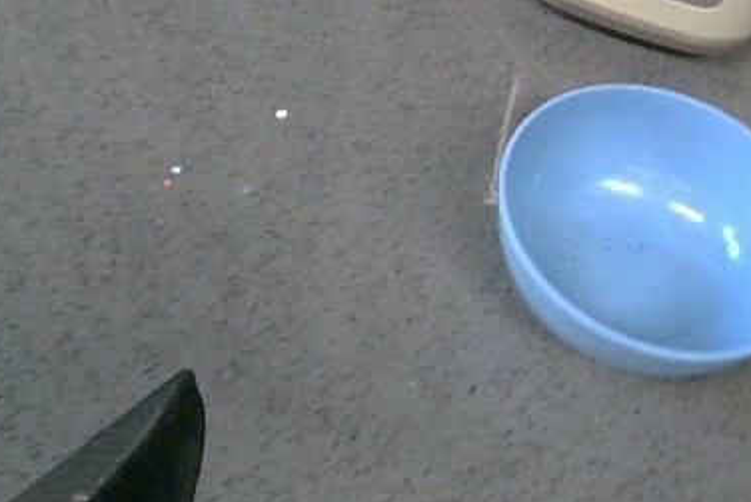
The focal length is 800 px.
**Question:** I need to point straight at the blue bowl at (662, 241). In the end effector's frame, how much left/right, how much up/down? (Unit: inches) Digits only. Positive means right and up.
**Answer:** +3.5, -4.6

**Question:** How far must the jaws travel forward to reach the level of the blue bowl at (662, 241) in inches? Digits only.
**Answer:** 9.4

